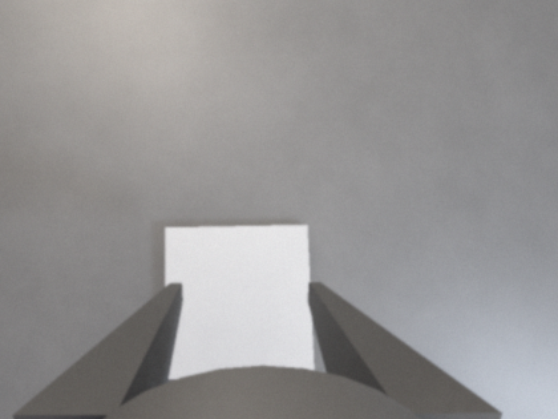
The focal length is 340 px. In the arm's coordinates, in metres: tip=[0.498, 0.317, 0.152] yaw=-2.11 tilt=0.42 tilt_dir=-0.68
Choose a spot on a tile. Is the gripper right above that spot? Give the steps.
Tile: pixel (241, 297)
Going straight down, the gripper lands at: (237, 281)
Error right in the image ≈ 0.002 m
Error up in the image ≈ -0.009 m
Image right, in the arm's axes = (cos(yaw), sin(yaw)) = (cos(-2.11), sin(-2.11)) = (-0.513, -0.858)
Image up, in the arm's axes = (-sin(yaw), cos(yaw)) = (0.858, -0.513)
Move = error right × image right + error up × image up = 0.002 × (-0.513, -0.858) + (-0.009) × (0.858, -0.513) = (-0.009, 0.003) m
New position = tip + move = (0.498, 0.317) + (-0.009, 0.003) = (0.489, 0.320) m
Distance to move = √((-0.009)² + 0.003²) = 0.009 m
Lined up (within 0.02 m)? 0.009 < 0.02, so yes
